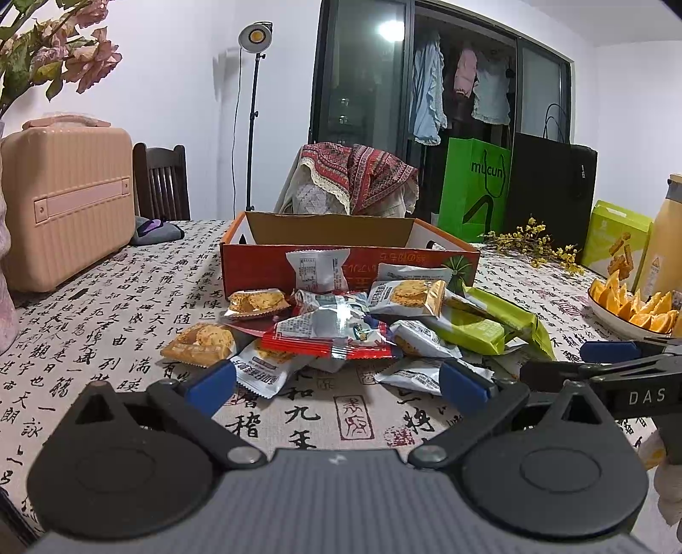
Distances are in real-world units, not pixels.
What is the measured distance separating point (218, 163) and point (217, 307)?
176.0cm

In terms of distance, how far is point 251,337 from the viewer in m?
0.280

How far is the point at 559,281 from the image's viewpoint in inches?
21.50

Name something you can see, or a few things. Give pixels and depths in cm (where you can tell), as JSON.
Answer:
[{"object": "red-edged foil packet", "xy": [328, 341], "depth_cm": 22.7}, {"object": "stand", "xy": [255, 36], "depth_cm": 133.0}, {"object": "green carton", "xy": [614, 243]}, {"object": "open orange cardboard box", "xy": [354, 257]}, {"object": "pink hard case", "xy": [68, 204]}]

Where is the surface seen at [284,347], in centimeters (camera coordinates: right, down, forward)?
(-3.9, 4.5, 22.4)

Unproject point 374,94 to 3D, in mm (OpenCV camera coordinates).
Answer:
(250, -1333, 1963)

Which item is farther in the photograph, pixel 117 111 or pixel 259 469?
pixel 117 111

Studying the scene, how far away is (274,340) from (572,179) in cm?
85.5

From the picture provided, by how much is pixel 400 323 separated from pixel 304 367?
89 mm

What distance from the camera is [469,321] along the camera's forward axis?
0.287 meters

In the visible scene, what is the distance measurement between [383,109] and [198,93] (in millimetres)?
1284

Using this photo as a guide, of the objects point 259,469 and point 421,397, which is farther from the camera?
point 421,397

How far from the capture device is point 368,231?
590 mm

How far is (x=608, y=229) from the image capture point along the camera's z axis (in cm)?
60.8

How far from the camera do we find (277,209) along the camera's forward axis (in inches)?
55.96

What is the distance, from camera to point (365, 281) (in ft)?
1.248

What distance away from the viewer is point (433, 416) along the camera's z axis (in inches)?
8.33

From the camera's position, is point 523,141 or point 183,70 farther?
point 183,70
